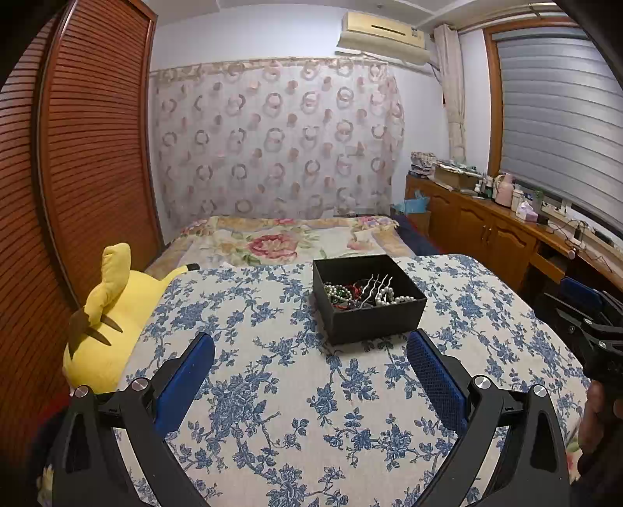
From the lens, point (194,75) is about 1.4 metres away.
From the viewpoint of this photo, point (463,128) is 1.6 metres away.
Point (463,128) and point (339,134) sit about 1.2 metres from each other.
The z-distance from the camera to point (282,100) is 1.7 metres.
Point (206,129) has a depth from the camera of 1.7 metres.
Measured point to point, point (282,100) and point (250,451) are 2.2 metres apart.
